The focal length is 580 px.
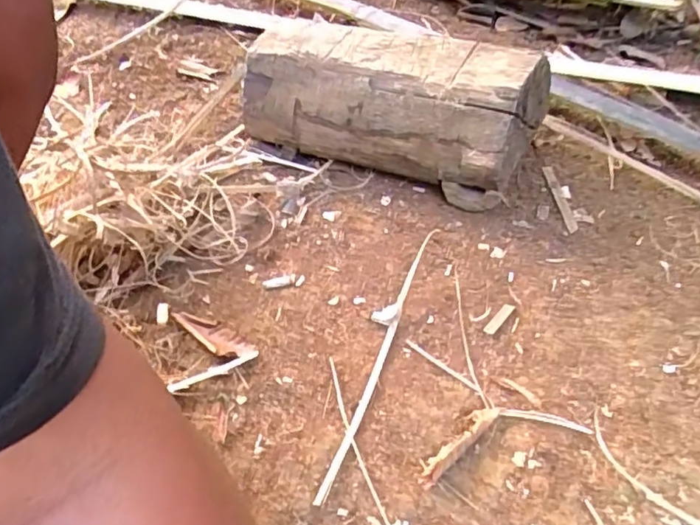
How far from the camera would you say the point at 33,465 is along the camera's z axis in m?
0.16

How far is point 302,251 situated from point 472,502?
282 millimetres

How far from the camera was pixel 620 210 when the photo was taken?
1.916 feet

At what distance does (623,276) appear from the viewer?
524 millimetres

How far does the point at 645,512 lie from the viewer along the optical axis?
39.2 centimetres

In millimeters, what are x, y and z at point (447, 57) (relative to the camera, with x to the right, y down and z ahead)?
(94, -198, 565)

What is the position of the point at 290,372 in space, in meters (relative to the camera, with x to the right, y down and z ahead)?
(-0.051, 0.094, 0.494)

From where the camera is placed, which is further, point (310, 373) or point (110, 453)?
point (310, 373)

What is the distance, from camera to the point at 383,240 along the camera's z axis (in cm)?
57.2

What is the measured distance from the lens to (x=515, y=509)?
1.333 ft

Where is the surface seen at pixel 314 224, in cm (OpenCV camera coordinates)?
(-3.7, -3.9, 60.1)

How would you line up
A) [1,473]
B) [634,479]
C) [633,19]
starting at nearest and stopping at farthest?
[1,473]
[634,479]
[633,19]

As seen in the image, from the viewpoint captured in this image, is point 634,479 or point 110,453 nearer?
point 110,453

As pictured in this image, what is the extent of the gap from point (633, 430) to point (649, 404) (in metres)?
0.03

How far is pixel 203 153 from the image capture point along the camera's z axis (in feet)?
2.12

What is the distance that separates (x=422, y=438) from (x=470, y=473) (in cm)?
4.3

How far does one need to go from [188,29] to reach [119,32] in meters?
0.12

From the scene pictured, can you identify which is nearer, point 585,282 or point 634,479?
point 634,479

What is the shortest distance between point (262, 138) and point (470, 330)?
317 mm

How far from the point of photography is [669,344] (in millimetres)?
477

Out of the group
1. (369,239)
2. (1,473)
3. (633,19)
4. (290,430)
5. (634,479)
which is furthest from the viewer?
(633,19)

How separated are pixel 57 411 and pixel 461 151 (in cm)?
44.6

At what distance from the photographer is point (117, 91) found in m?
0.80
